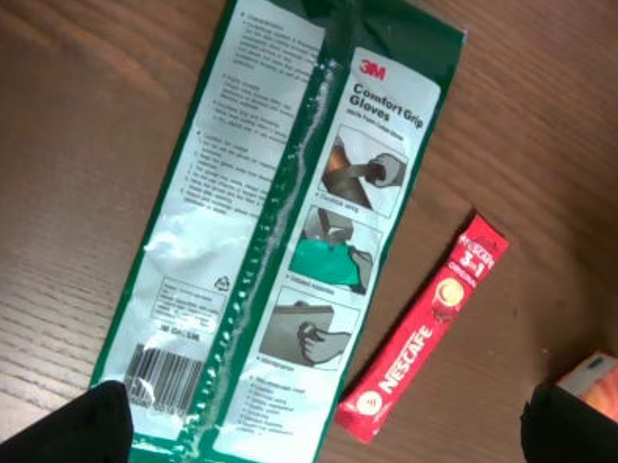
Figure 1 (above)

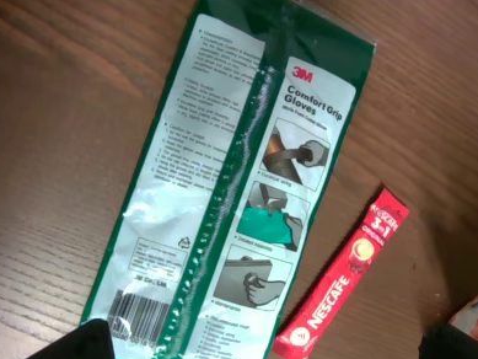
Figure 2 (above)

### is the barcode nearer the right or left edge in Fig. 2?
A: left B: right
A

